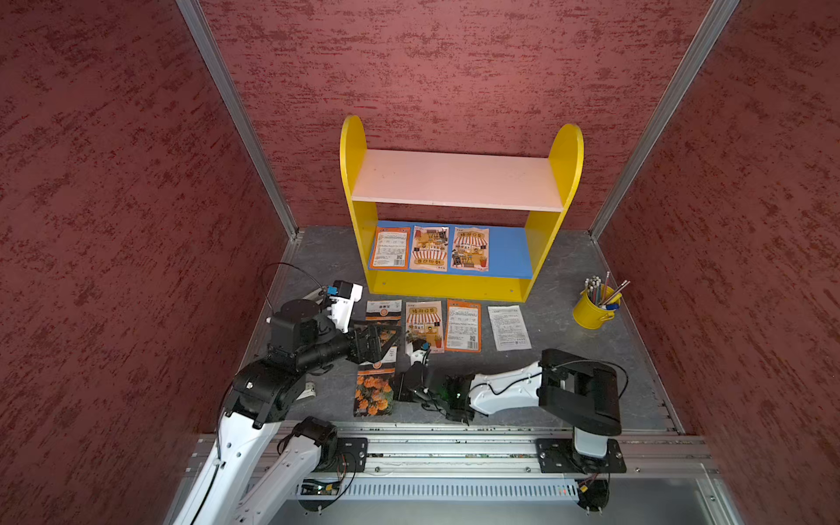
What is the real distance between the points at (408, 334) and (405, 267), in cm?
20.1
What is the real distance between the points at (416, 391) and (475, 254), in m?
0.464
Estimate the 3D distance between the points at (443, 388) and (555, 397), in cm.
25.6
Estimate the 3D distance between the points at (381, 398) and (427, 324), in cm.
25.2
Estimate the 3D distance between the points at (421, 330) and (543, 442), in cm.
42.6
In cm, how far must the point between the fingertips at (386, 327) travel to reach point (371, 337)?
8.4
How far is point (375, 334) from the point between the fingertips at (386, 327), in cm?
10.1
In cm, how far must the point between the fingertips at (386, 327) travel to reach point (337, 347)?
12.6
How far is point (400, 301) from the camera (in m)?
1.024
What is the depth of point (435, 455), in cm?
76.8
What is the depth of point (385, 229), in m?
1.029
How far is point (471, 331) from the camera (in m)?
0.965
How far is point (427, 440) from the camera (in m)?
0.787
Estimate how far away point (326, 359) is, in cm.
53.5
